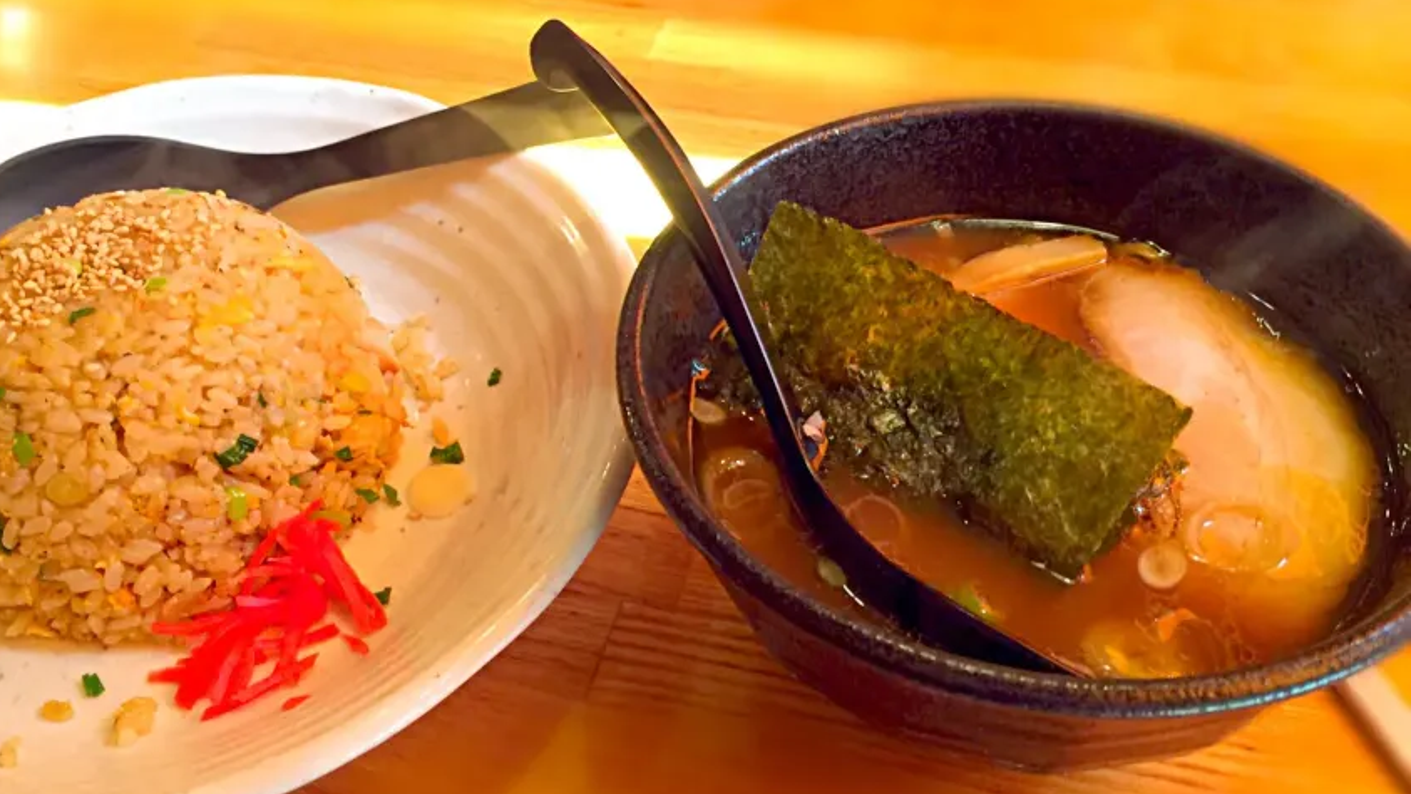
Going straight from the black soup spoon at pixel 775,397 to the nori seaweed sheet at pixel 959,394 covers 38 mm.
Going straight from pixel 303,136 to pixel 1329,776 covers 296 mm.
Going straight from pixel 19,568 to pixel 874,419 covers 185 mm.
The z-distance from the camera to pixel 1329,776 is 345 mm.
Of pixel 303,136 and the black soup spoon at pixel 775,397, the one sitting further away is pixel 303,136.
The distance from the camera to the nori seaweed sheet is 352 mm.
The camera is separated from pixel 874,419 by 361 mm.
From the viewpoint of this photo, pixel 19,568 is 380 mm away.
